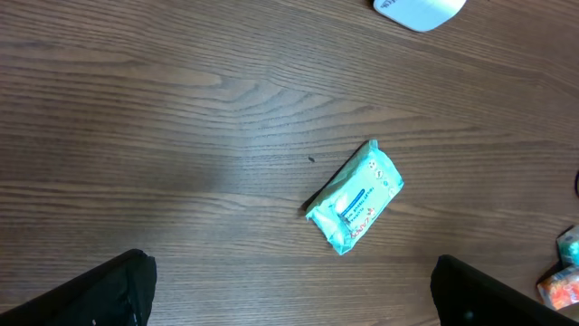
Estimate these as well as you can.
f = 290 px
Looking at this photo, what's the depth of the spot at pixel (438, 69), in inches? It's 15 inches away.
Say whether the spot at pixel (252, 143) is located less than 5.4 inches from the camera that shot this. No.
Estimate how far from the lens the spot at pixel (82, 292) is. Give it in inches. 3 inches or so.
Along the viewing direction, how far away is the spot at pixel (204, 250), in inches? About 12 inches.
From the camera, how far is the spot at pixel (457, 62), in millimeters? Looks like 404 millimeters.
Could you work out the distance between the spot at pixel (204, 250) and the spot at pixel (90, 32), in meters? I get 0.24 meters.
